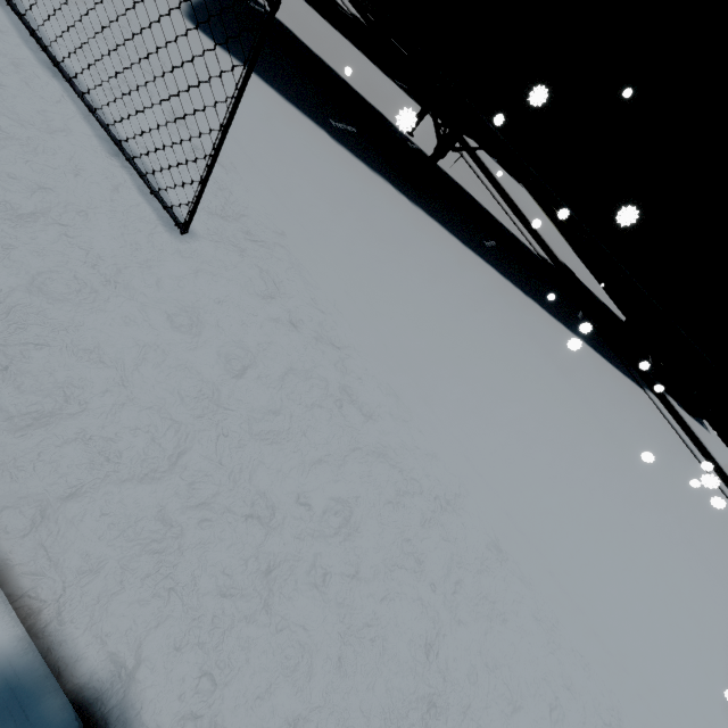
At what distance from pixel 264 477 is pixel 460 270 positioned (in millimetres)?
4658

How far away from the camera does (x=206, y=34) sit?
14.4 ft

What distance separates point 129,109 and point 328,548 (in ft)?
11.2

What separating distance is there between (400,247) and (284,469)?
354cm

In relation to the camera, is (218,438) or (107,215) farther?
(107,215)

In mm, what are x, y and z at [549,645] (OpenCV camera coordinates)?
(1385, 2097, 2711)

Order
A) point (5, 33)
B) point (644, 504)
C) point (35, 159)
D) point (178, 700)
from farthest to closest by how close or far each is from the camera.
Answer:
point (644, 504), point (5, 33), point (35, 159), point (178, 700)

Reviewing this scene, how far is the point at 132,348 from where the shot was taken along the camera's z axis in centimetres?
190

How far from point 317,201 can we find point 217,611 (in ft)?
12.3

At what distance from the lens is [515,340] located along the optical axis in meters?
5.62

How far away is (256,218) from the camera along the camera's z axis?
10.1 ft

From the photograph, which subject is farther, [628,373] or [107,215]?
[628,373]

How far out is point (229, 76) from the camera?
4.21m

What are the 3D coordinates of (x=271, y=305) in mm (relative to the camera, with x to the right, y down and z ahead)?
(-675, -426, 2648)

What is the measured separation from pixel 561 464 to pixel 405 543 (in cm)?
305

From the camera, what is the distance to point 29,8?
2637 millimetres

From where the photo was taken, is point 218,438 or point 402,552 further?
point 402,552

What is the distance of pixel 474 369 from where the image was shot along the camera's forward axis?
436 cm

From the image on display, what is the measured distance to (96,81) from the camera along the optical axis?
2.68 metres

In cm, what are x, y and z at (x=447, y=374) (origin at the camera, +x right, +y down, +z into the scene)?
(90, 12, 390)

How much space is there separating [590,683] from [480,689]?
4.48 ft

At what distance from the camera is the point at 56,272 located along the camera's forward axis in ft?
6.11

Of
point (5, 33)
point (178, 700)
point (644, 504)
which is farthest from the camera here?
point (644, 504)
